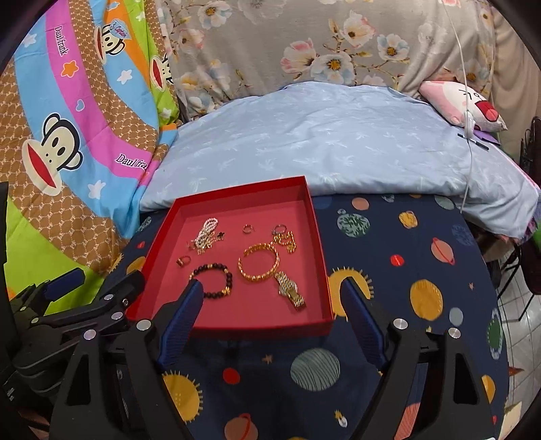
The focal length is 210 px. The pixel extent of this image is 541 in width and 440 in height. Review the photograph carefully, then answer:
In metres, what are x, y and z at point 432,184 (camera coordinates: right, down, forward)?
(0.300, -0.080, 0.301)

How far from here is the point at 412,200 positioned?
1.048ft

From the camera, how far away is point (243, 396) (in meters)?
0.162

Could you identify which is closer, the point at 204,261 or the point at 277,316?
the point at 277,316

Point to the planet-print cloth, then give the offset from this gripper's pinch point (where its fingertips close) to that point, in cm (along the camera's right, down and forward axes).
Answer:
(423, 271), offset (19.9, 2.1, 9.2)

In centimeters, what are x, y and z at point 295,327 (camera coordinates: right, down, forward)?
(2.0, 8.8, 16.9)

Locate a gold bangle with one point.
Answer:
(259, 266)

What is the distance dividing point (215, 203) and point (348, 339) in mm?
303

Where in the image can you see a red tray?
[233, 327]

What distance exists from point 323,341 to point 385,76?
44.70 inches

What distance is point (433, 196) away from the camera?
0.318m

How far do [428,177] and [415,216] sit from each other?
0.314 feet

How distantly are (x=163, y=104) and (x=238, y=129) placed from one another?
439mm

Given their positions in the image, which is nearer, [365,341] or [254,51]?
[365,341]

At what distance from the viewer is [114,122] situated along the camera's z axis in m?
0.476

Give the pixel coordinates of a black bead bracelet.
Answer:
(213,281)

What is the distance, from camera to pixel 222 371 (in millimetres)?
184

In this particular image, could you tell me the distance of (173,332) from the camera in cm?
7.2

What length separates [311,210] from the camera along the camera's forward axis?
0.934 ft

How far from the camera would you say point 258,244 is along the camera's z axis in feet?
0.983

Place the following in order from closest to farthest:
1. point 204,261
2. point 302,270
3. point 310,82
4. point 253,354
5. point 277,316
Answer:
point 253,354
point 277,316
point 302,270
point 204,261
point 310,82

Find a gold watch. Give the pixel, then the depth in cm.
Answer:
(290,290), 23.7 cm
